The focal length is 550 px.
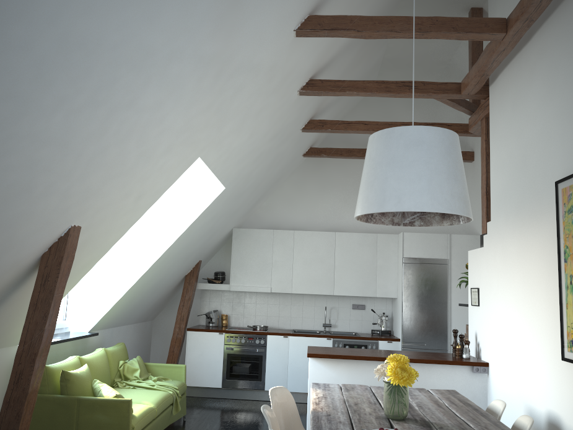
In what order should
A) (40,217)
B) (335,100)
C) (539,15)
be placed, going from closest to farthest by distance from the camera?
(40,217) < (539,15) < (335,100)

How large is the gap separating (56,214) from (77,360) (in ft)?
6.77

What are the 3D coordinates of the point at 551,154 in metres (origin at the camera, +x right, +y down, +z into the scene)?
(1.88, -0.43, 3.92)

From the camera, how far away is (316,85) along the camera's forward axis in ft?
18.2

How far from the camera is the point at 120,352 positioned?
5.96 metres

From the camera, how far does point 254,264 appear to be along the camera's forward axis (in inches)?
313

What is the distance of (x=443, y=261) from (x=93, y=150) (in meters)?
5.55

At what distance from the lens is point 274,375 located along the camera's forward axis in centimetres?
746

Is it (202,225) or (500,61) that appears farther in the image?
(202,225)

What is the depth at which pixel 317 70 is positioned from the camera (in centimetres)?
558

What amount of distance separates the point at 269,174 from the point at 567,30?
4262mm

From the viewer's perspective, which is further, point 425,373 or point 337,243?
point 337,243

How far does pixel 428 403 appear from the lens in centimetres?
376

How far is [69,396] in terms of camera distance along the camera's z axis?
14.0 feet

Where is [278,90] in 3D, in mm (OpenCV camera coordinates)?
(-74, -1147, 5034)

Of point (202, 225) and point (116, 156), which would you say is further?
point (202, 225)

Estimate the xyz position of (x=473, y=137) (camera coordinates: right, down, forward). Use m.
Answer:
(2.76, -1.14, 8.12)

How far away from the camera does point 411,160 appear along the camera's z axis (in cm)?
308

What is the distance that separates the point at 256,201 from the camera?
26.1 feet

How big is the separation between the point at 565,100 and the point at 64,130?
317 cm

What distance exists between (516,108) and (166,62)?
3027 millimetres

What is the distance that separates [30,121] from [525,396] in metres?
3.92

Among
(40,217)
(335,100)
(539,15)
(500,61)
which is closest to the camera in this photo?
(40,217)
